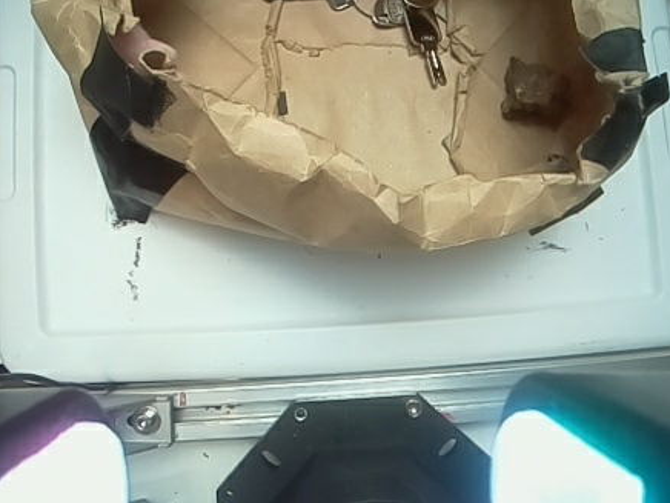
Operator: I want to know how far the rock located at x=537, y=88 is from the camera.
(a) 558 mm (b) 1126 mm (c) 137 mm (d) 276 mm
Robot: d
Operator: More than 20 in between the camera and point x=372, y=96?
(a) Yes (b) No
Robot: b
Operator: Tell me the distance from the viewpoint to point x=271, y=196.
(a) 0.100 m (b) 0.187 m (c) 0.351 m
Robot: b
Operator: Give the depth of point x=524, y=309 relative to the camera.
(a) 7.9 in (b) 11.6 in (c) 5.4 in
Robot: b
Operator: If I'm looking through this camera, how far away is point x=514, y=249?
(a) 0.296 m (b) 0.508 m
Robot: a
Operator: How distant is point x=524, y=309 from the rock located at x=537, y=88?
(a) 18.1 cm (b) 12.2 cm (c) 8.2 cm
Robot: b
